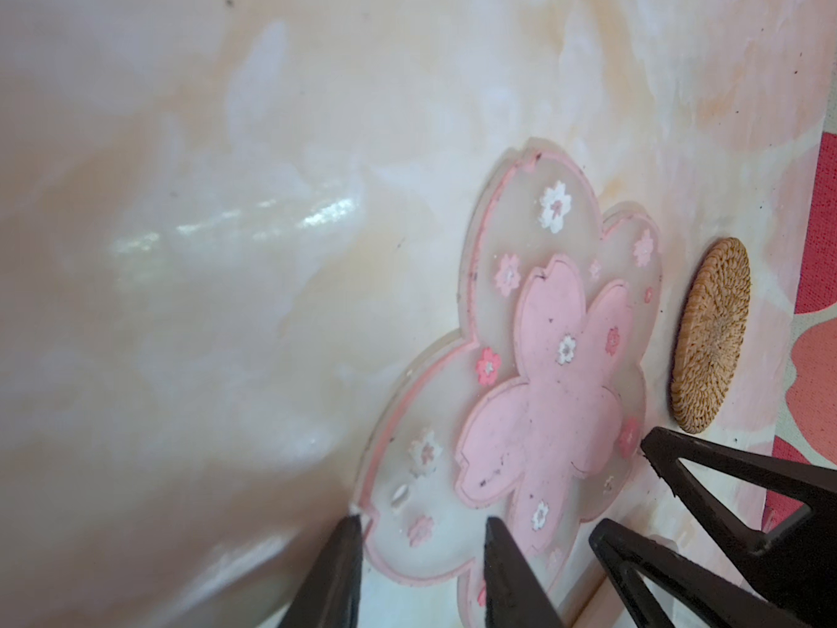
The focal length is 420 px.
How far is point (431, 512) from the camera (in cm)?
11.2
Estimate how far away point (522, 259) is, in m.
0.12
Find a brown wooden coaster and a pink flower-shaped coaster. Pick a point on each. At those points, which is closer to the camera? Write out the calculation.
Brown wooden coaster: pixel (716, 303), depth ≈ 22.6 cm
Pink flower-shaped coaster: pixel (510, 424), depth ≈ 12.8 cm
Depths: 12.8 < 22.6
Closer to the camera: pink flower-shaped coaster
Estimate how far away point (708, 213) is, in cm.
21.1
